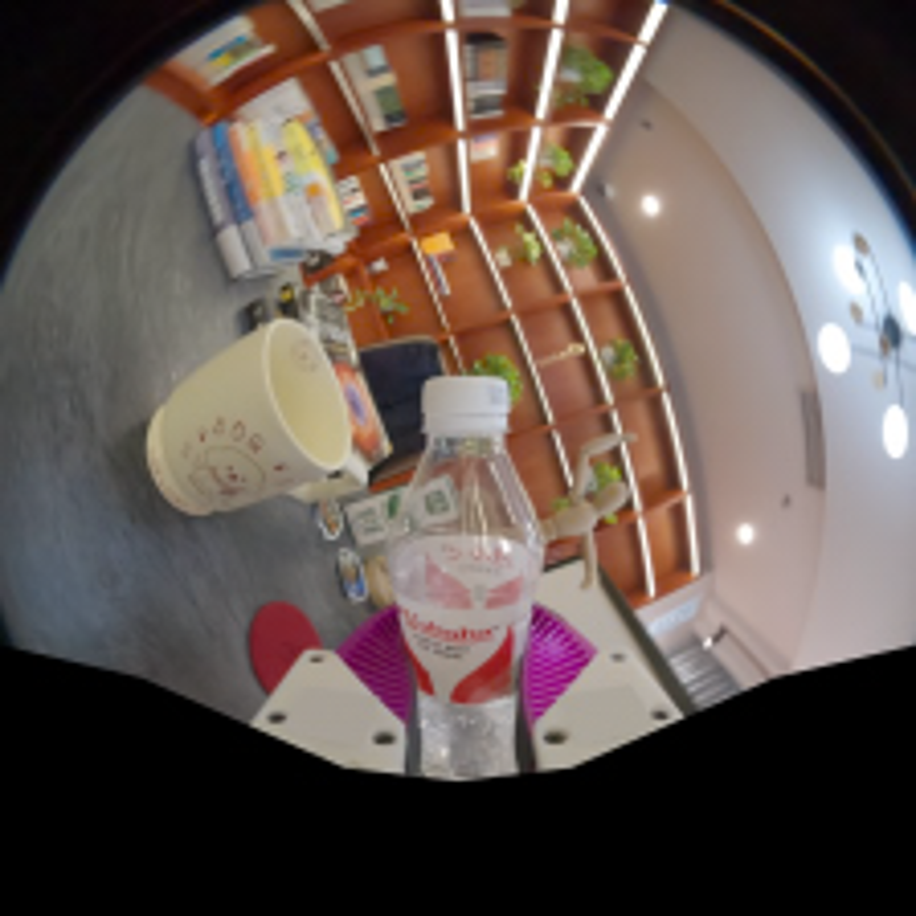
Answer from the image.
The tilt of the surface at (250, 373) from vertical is 1°.
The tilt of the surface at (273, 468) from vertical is 2°.
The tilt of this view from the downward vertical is 84°.
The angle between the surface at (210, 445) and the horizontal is 88°.
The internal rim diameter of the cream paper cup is 8.4 centimeters.
